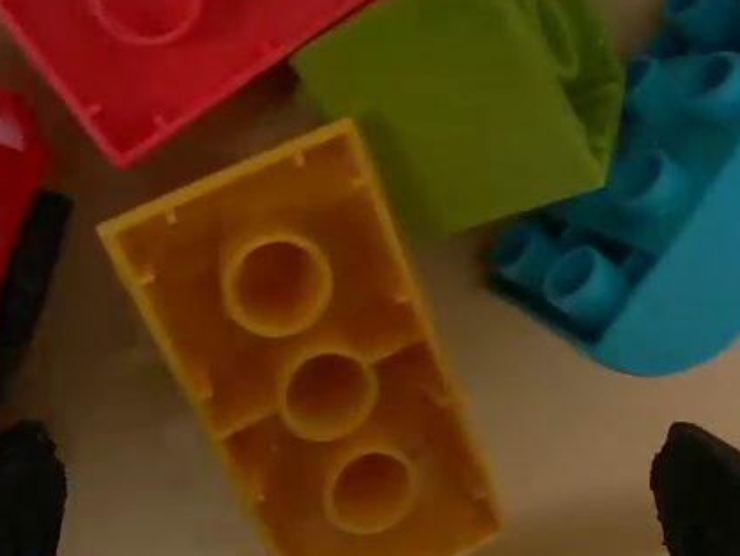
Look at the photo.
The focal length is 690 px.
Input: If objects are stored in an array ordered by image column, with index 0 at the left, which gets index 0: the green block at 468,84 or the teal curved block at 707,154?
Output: the green block
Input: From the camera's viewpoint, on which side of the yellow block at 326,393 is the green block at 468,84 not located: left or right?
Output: left
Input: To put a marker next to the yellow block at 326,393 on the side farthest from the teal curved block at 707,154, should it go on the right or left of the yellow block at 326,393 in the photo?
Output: left
